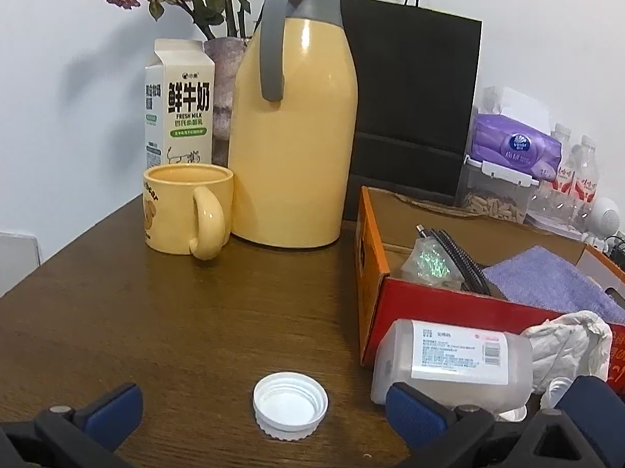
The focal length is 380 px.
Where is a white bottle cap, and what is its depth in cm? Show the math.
Position in the image: (291, 405)
Edge pixels: (252, 406), (328, 406)
Span in pixels = 328 - 252 = 76 px
Actual span ~ 4.1 cm
Distance from the camera = focal length * actual span / span in pixels = 380 * 4.1 / 76 = 20.5 cm
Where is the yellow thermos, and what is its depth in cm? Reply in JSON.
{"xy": [294, 129], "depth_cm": 35.0}
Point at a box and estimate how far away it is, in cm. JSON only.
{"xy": [375, 288], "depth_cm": 23.2}
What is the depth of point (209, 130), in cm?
46.6
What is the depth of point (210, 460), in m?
0.18
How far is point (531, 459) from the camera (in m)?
0.06
